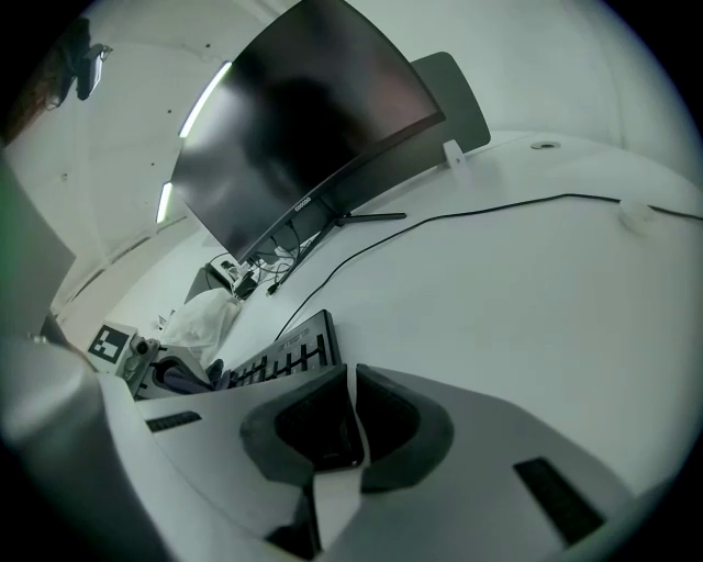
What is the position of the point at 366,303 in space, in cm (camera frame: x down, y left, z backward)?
(2.2, -1.7, -17.1)

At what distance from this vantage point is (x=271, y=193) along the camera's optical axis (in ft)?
1.032

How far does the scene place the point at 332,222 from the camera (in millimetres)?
412

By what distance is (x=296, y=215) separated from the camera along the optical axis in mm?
345

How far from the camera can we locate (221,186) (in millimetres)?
307

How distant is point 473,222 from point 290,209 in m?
0.336

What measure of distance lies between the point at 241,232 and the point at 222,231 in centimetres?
7.2

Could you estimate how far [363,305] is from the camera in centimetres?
17.2

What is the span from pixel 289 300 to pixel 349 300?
0.162 meters

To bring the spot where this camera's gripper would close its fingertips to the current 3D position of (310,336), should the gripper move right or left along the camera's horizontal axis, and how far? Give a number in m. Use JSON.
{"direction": "left", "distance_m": 0.030}

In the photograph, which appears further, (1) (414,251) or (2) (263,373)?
(1) (414,251)

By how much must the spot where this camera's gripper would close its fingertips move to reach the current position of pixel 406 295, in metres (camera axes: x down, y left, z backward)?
(-0.041, -0.058, -0.039)

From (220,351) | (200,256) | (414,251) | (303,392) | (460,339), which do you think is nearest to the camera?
(303,392)

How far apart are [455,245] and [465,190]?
13.6 centimetres

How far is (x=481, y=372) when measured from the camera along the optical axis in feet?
0.233

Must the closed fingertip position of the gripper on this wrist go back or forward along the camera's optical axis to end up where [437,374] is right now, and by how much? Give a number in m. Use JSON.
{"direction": "back", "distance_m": 0.021}

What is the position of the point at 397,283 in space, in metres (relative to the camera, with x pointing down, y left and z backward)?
(0.001, -0.047, -0.164)

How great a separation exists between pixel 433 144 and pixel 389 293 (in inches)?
14.74

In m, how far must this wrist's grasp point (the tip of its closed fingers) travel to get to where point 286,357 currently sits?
0.066

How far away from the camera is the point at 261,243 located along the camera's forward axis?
1.323 ft

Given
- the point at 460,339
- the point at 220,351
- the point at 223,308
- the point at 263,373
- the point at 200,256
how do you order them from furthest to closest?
the point at 200,256
the point at 223,308
the point at 220,351
the point at 263,373
the point at 460,339

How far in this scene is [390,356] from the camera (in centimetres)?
11.4

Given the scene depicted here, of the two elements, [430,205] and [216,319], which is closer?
[430,205]

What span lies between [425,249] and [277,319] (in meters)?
0.258

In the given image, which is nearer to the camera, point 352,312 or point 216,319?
point 352,312

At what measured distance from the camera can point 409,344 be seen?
0.370ft

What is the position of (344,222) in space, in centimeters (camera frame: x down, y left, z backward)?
(-14.7, 1.5, -38.7)
